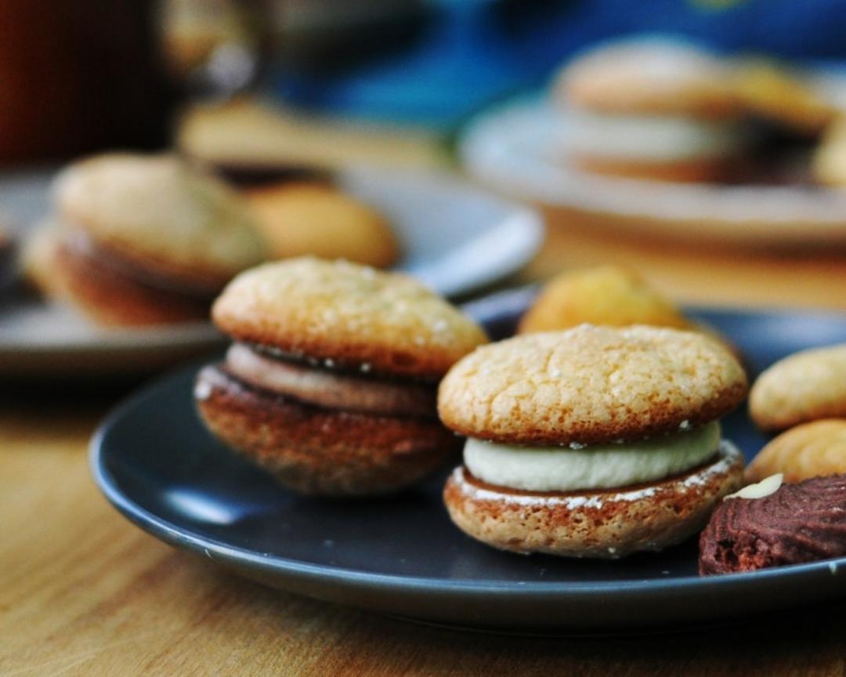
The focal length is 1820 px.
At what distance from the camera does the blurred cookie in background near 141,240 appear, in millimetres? The camera is 412 mm from the blurred cookie in background near 141,240.
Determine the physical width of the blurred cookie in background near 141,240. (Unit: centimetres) Roughly 5.4 cm.
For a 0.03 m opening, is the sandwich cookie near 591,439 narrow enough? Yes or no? No
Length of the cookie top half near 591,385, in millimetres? 49 mm or so.
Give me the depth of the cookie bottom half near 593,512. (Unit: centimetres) About 28.8 cm.
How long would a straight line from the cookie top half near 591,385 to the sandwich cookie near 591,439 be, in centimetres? Straight line: 0.9 cm.
